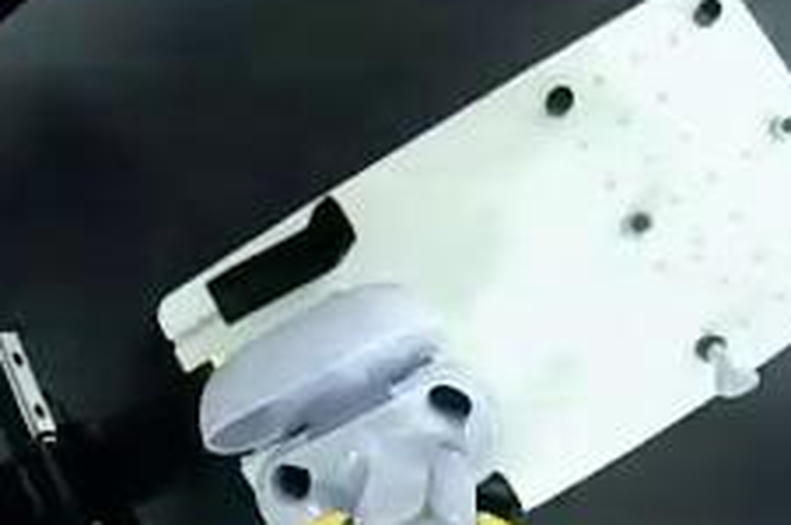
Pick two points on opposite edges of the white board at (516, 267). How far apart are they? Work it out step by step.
Actual span ~ 15.9 cm
Edges: (434, 130), (629, 454)
Span in the image = sqrt((629 - 434)**2 + (454 - 130)**2) = 378 px
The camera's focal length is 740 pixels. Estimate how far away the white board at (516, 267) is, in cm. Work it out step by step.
Distance = focal length * actual span / span in the image = 740 * 15.9 / 378 = 31.1 cm
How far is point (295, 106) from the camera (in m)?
0.323
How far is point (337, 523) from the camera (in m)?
0.108
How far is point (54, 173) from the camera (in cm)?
33.4
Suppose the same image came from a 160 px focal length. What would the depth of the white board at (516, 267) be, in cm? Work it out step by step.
Distance = focal length * actual span / span in the image = 160 * 15.9 / 378 = 6.7 cm
